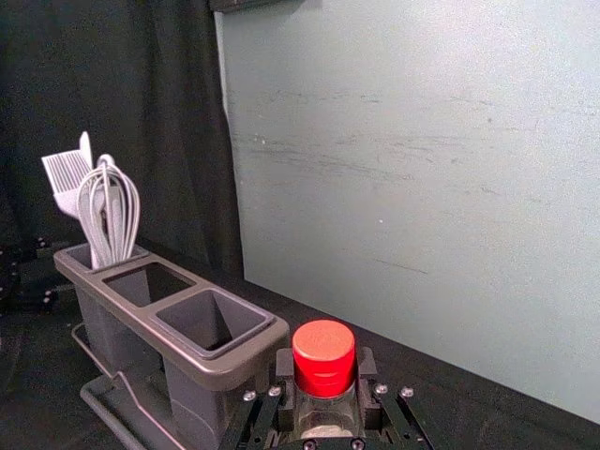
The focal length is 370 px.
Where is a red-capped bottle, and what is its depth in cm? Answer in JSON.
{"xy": [325, 412], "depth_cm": 14.3}
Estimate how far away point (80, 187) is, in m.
0.286
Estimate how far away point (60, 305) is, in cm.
54.2
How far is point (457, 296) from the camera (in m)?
0.704
